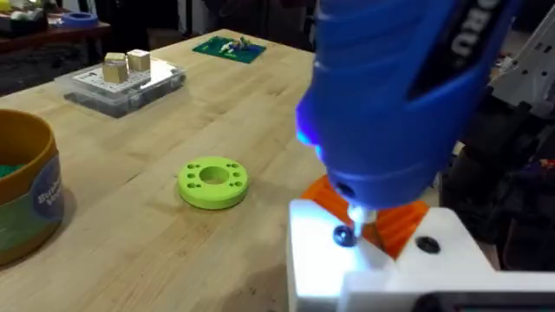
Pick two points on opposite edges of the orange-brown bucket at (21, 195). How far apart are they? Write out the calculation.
Actual size ≈ 13.5 cm
Edge pixels: (32, 114), (32, 251)
Size in pixels = 251 − 114 = 137 px
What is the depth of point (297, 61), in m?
0.892
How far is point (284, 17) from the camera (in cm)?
179.2
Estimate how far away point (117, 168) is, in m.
0.419
